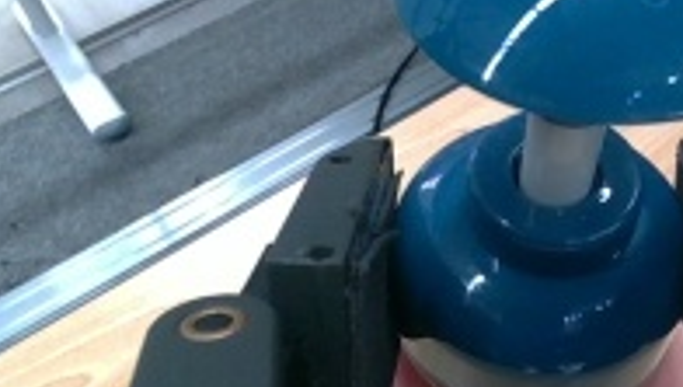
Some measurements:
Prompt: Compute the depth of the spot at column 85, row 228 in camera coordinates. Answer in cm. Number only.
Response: 134.1

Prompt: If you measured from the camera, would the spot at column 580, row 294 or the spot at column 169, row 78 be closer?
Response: spot at column 580, row 294

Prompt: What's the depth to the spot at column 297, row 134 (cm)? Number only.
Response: 140.2

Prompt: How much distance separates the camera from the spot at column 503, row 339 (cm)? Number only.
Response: 8.1

